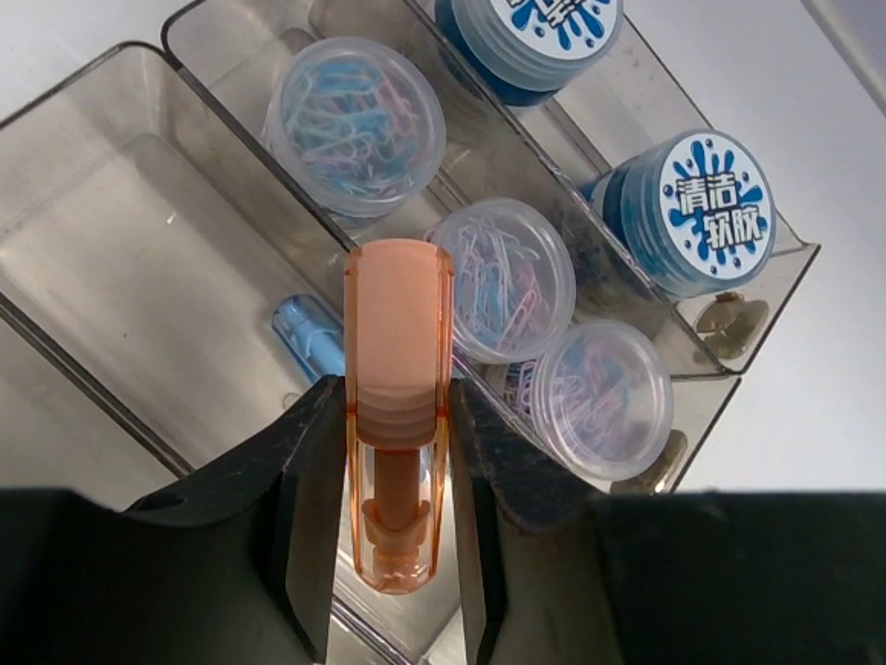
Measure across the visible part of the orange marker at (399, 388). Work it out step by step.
Real span ~ 8.3 cm
Edges: (399, 240), (399, 592)
Span in pixels = 592 - 240 = 352 px
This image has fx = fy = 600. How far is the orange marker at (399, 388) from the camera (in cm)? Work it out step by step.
Distance from the camera = focal length * real span / span in pixels = 600 * 8.3 / 352 = 14.1 cm
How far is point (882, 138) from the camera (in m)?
0.399
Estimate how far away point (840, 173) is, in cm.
37.5
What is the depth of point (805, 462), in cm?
33.0
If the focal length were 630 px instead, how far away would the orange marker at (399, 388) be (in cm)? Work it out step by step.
Distance from the camera = focal length * real span / span in pixels = 630 * 8.3 / 352 = 14.9 cm
